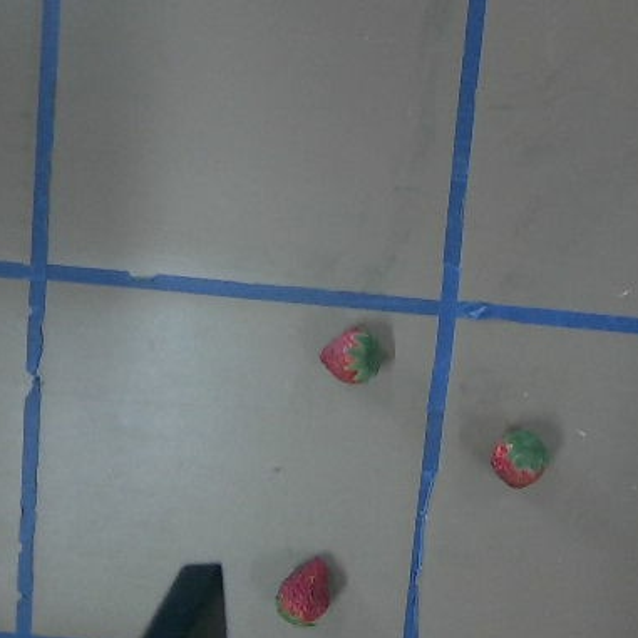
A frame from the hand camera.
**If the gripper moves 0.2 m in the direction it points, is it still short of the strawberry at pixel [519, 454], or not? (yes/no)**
yes

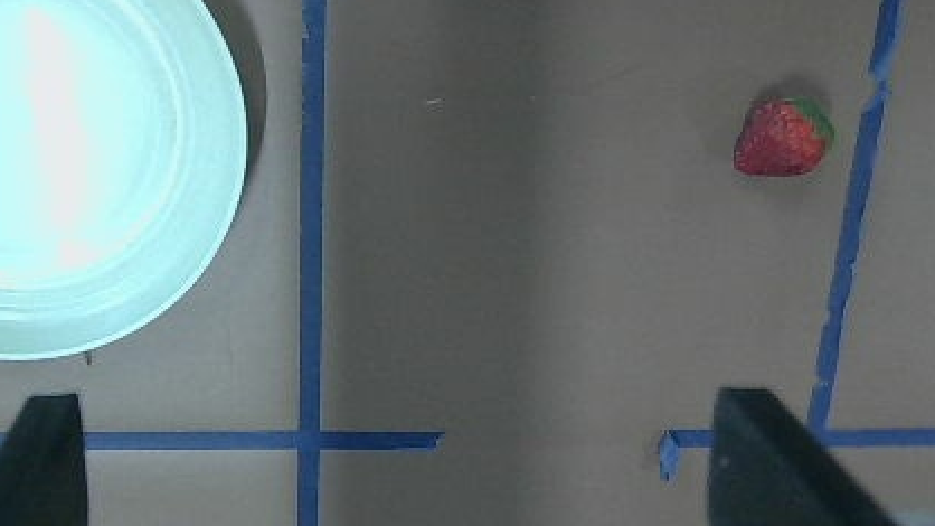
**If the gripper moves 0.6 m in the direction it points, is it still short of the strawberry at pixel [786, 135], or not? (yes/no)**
no

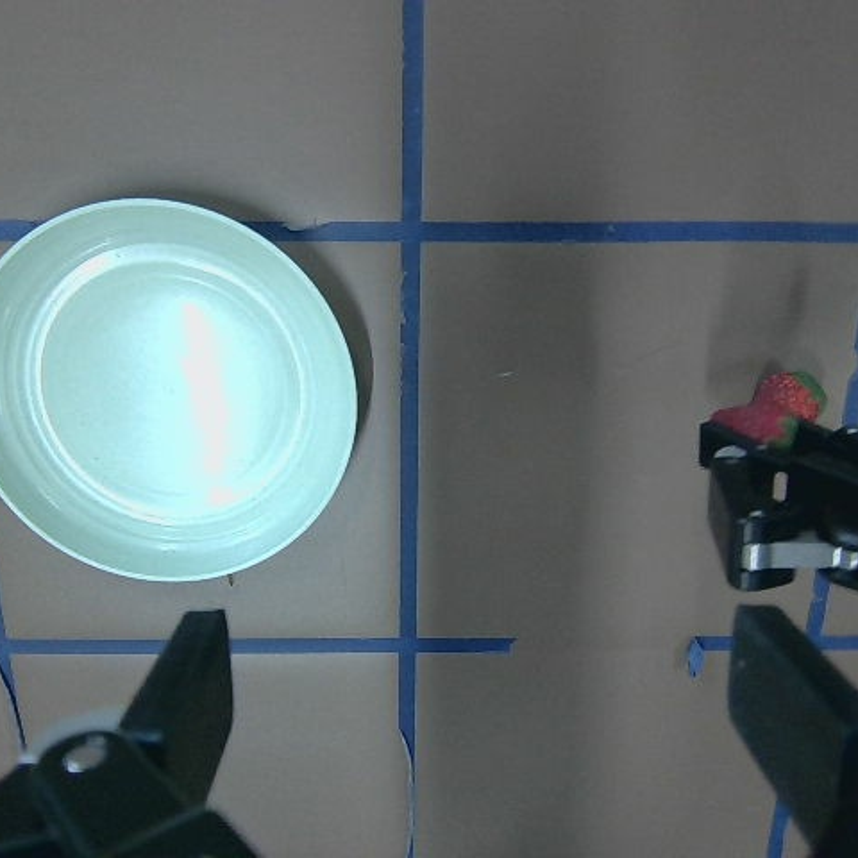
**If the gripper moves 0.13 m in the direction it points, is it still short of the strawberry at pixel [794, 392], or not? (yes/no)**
yes

